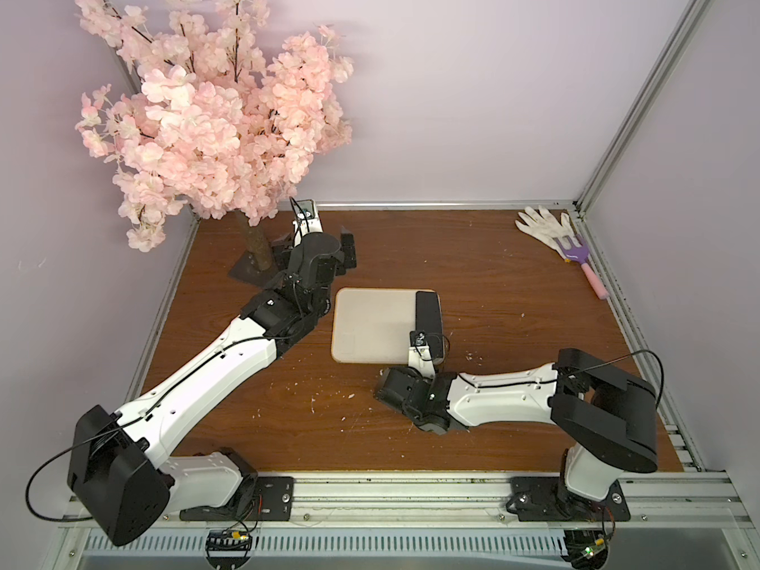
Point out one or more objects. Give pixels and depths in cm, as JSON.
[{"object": "pink cherry blossom tree", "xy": [211, 108], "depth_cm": 55.8}, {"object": "purple pink garden rake", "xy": [578, 252], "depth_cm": 111.1}, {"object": "white work glove", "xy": [540, 226], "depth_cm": 117.9}, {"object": "aluminium front rail", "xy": [324, 498], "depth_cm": 76.7}]
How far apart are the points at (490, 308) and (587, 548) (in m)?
0.49
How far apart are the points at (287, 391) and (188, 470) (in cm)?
35.4
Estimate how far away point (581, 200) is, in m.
1.25
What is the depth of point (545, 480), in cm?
76.2
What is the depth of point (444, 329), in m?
0.97
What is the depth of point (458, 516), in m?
0.74
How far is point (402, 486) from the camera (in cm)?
77.3
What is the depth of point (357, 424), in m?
0.84
